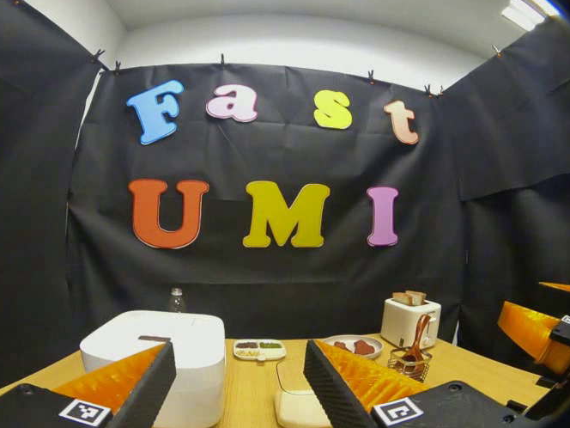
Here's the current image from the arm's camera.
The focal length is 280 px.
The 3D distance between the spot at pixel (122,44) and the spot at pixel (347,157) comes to 173.3 cm.
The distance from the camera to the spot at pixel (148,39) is 134.0 cm.
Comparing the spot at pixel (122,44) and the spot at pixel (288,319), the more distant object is the spot at pixel (122,44).
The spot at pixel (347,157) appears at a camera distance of 110.7 cm.
